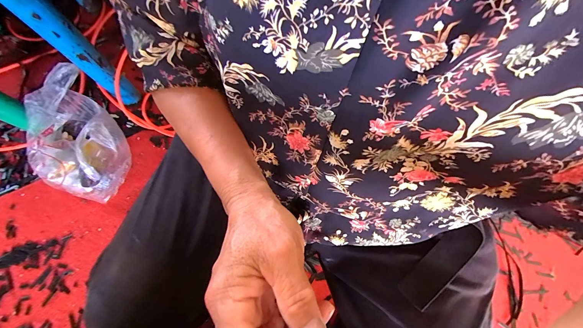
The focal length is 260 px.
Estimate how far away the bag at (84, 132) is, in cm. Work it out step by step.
Edges: (33, 91), (110, 199)
True span: about 35.4 cm
Span in the image = sqrt((110 - 33)^2 + (199 - 91)^2) = 133 px
Depth = focal length * true span / span in the image = 260 * 35.4 / 133 = 69.2 cm
